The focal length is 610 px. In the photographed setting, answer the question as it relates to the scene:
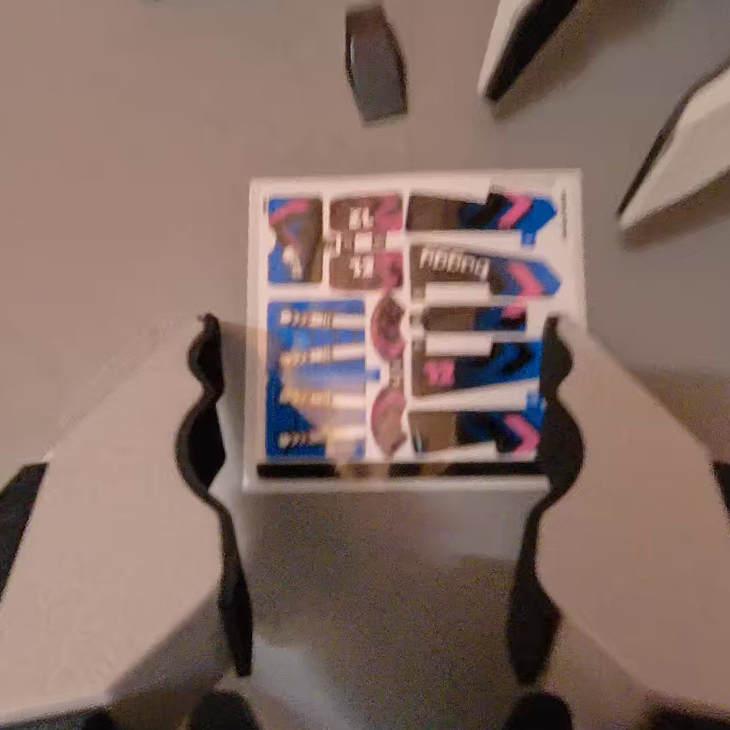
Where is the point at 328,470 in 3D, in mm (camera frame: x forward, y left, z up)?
(149, 9, -26)

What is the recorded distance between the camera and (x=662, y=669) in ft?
0.203

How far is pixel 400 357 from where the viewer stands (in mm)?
153

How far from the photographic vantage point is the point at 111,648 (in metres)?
0.066

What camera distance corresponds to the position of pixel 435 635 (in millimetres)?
141

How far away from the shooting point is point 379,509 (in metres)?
0.147

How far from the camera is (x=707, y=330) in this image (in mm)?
148

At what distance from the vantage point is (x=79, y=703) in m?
0.061

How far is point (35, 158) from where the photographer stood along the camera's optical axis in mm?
169

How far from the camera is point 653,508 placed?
0.082 meters
